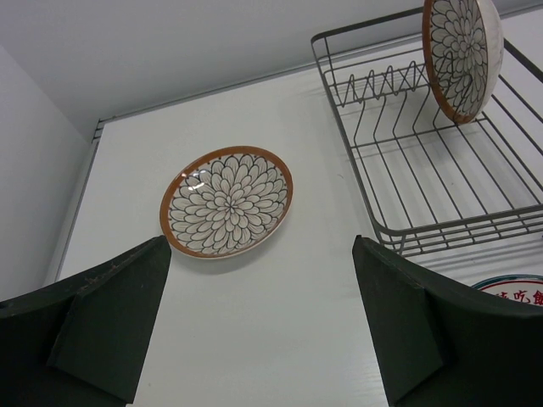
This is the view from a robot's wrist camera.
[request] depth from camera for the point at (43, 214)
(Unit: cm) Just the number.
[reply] 66.1
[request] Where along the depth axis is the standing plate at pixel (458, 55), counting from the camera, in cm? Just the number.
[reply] 48.1
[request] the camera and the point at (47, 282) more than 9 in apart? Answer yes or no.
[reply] yes
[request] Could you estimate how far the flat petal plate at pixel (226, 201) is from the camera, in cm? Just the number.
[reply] 52.0
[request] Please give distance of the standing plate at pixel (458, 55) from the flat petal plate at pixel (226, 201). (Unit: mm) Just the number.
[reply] 406
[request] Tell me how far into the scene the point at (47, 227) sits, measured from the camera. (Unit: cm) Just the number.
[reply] 65.9
